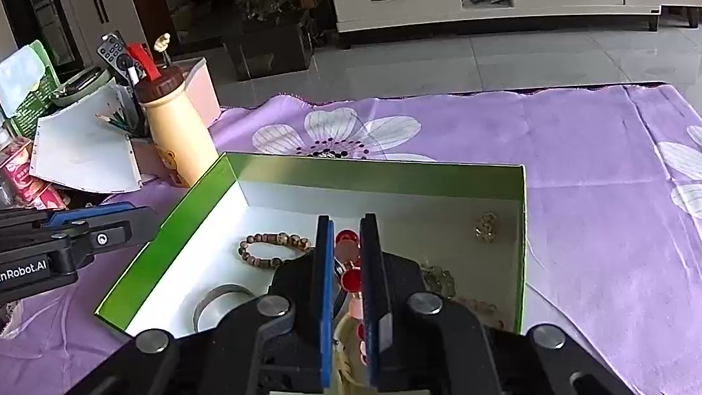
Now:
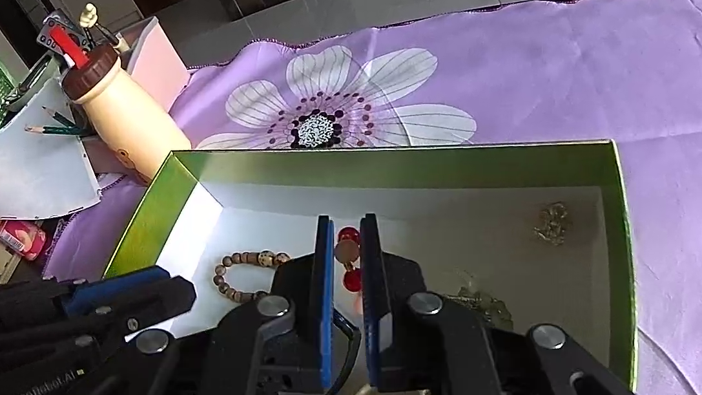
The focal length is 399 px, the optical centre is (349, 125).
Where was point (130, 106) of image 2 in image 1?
[184, 118]
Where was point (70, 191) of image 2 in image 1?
[114, 176]
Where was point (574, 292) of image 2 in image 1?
[499, 271]
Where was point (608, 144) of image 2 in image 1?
[520, 167]
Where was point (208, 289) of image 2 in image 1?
[230, 257]
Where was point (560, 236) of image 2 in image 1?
[491, 236]
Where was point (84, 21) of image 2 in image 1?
[157, 45]
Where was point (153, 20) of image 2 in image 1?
[201, 60]
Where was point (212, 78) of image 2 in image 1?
[241, 117]
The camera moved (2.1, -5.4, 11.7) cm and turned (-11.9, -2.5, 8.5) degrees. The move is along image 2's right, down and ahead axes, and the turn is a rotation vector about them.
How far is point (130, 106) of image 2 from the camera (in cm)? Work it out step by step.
In image 1: (184, 118)
Lens distortion: too large to triangulate
Depth by eye ≈ 32.0 cm
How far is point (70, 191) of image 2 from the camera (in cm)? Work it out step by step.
In image 1: (114, 176)
Lens distortion: too large to triangulate
Depth by eye ≈ 33.1 cm
